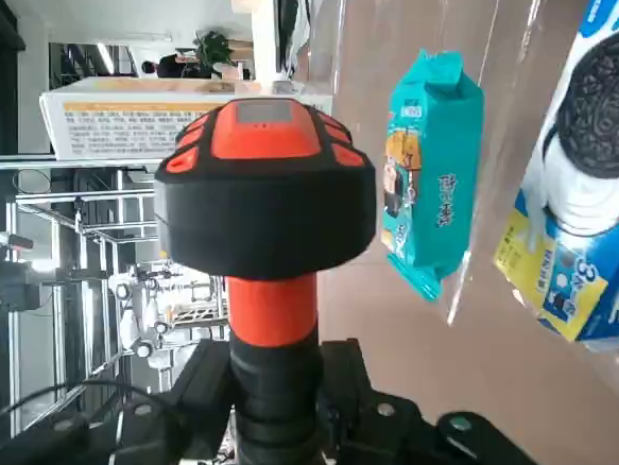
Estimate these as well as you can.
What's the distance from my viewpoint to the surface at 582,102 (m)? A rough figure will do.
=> 0.16 metres or so.
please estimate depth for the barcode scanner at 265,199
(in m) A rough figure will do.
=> Its depth is about 0.08 metres.
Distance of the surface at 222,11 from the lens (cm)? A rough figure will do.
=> It's roughly 513 centimetres from the lens.
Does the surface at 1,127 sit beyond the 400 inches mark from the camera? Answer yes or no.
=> no
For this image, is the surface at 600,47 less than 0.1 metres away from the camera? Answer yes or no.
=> no
